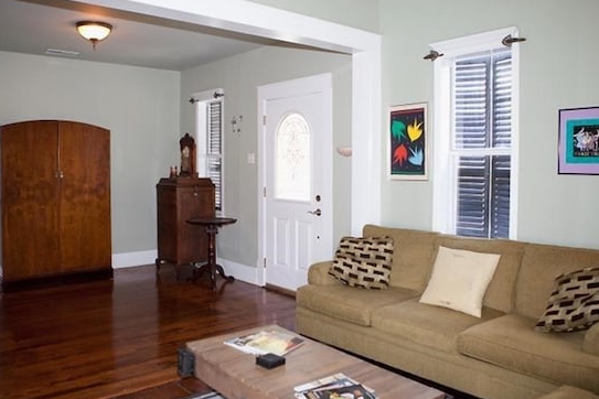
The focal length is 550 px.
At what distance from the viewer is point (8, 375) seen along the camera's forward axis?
3440 millimetres

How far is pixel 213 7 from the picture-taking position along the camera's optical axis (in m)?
3.48

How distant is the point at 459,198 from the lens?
423 cm

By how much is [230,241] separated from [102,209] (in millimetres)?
1513

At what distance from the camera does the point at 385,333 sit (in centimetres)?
343

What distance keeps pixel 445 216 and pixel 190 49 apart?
331 centimetres

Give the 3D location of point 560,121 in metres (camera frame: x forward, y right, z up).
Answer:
(3.48, 1.64, 0.49)

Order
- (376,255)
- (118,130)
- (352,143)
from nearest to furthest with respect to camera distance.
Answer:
(376,255) → (352,143) → (118,130)

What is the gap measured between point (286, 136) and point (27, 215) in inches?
113

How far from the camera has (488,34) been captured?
3.83 m

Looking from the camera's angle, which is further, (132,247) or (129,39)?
(132,247)

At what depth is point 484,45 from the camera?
387 cm

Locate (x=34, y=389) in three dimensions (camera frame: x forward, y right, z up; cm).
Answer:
(323, -157, -113)

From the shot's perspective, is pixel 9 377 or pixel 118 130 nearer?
pixel 9 377

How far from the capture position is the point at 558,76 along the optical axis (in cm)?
348

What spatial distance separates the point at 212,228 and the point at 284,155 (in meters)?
1.18

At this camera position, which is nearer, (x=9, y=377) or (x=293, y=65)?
(x=9, y=377)

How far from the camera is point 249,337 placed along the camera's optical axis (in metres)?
2.99

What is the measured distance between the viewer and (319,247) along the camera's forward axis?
5287mm

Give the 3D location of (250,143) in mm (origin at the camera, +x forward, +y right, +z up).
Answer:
(6105, -543, 623)

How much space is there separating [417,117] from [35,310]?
3.78m

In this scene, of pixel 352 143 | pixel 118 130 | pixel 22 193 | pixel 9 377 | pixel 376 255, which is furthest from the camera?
pixel 118 130

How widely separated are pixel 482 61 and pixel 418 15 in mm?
672
